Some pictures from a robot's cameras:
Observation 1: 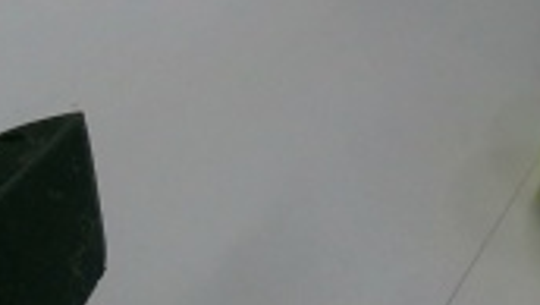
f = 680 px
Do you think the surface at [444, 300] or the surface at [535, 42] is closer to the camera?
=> the surface at [444, 300]
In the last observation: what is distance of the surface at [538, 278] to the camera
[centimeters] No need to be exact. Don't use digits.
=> twenty-five centimetres
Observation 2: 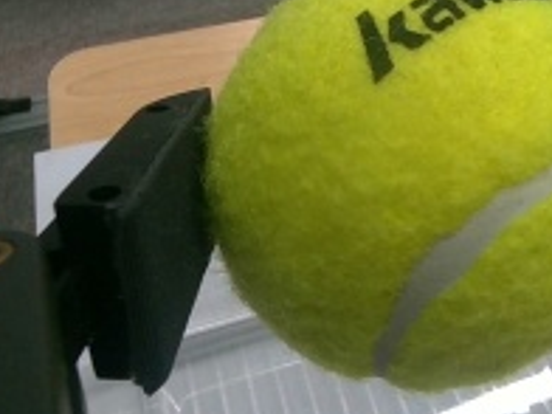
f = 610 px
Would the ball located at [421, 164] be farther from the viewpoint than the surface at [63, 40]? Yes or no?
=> no
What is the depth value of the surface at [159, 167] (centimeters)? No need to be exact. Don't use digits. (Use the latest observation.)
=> eight centimetres
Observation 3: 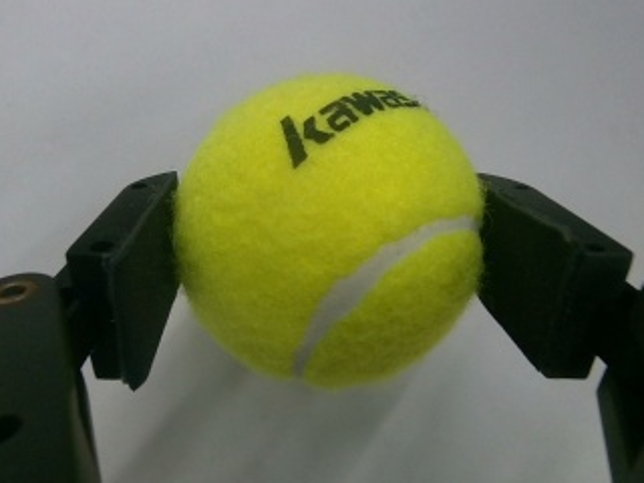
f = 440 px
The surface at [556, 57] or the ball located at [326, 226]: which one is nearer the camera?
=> the ball located at [326, 226]
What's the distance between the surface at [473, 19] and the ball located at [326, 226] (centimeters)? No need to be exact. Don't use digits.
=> twenty centimetres
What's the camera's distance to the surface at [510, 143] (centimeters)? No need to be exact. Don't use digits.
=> eighteen centimetres
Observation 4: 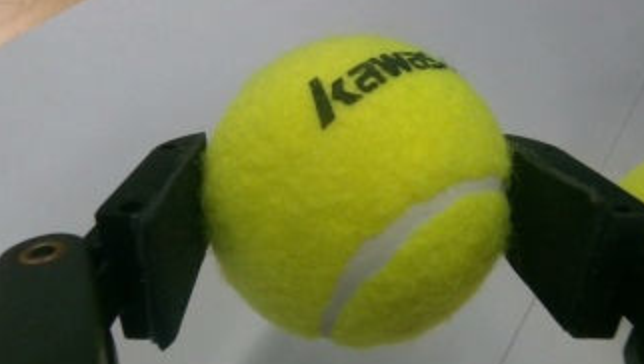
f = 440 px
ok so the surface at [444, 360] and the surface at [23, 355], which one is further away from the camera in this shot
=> the surface at [444, 360]
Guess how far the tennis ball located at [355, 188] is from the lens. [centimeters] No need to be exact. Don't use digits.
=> six centimetres
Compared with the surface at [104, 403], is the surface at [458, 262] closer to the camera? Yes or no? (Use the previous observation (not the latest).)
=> yes
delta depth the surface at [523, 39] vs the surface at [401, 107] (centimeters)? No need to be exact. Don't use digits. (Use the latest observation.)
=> twenty-two centimetres
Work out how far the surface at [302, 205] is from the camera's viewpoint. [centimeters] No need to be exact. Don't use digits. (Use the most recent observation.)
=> six centimetres
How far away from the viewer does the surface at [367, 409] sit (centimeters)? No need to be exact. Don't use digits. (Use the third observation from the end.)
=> twenty-two centimetres
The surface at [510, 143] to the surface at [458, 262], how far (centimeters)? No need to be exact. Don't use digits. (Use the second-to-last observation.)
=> thirteen centimetres
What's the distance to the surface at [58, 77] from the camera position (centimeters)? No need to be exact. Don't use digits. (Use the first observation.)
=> thirty centimetres
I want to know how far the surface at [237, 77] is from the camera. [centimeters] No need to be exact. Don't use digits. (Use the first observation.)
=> thirty-one centimetres
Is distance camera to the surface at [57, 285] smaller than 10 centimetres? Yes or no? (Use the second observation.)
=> yes
